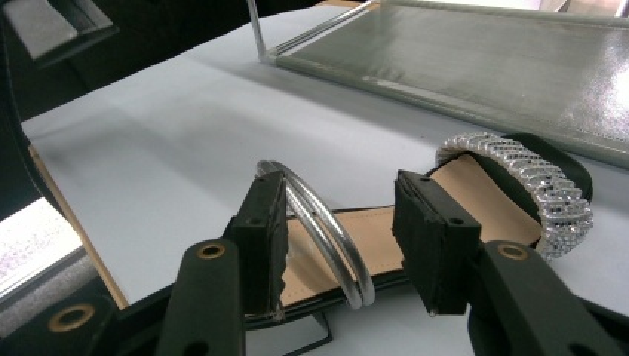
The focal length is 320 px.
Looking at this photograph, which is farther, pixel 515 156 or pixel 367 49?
pixel 367 49

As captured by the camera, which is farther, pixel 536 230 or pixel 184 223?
pixel 184 223

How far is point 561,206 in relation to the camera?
0.154 m

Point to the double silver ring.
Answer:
(319,229)

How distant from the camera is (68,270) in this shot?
106.8 cm

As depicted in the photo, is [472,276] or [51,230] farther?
[51,230]

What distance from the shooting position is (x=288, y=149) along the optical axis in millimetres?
295

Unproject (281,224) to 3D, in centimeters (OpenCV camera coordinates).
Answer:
(-0.9, 1.3, 8.8)

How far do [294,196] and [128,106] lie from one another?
0.373m

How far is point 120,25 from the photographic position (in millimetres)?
1104

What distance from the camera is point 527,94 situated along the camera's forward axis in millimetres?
297

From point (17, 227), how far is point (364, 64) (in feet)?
4.709

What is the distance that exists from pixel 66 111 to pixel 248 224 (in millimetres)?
476

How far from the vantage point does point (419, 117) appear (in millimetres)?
298

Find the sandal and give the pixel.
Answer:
[459, 200]

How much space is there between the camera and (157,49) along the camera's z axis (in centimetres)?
121.3

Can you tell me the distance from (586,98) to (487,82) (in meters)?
0.081

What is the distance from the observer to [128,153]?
32.9cm

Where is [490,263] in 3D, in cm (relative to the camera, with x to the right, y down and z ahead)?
(3.5, 1.7, 6.3)
